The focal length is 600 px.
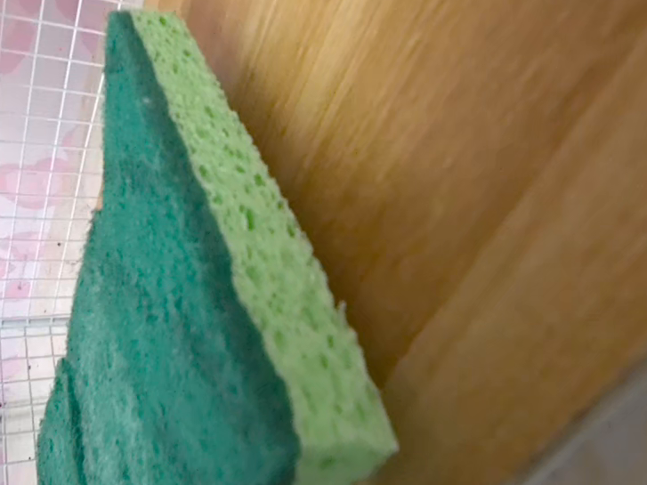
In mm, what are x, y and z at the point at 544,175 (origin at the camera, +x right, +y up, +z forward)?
(27, 8, 79)

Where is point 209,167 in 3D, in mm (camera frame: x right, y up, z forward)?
(-23, 14, 115)

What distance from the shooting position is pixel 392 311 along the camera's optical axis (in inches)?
4.04

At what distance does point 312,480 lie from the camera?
88 mm

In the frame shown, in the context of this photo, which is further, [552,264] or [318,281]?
[318,281]

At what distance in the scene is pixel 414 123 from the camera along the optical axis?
0.10 metres

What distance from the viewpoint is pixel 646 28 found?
0.07 meters

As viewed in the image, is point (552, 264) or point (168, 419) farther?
point (168, 419)

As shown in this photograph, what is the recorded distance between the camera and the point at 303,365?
0.299 ft

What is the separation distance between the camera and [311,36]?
0.12 m

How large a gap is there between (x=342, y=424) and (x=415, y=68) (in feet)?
0.17

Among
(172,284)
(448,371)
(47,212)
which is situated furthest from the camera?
(47,212)

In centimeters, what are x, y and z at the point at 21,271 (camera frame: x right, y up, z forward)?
(-27.8, -2.5, 52.2)

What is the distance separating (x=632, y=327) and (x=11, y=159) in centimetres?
44.0

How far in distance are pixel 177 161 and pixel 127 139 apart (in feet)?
0.10

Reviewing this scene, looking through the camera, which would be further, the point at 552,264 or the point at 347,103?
the point at 347,103

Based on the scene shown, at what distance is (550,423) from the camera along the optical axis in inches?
3.12

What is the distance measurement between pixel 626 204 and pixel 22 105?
1.319ft

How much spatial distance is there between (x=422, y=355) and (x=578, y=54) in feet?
0.15

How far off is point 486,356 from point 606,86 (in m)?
0.04

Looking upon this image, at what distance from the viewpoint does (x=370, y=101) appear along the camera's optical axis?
10.6cm

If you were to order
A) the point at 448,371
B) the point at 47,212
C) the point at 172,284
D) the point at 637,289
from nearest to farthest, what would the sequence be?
1. the point at 637,289
2. the point at 448,371
3. the point at 172,284
4. the point at 47,212

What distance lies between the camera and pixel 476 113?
8.7 centimetres
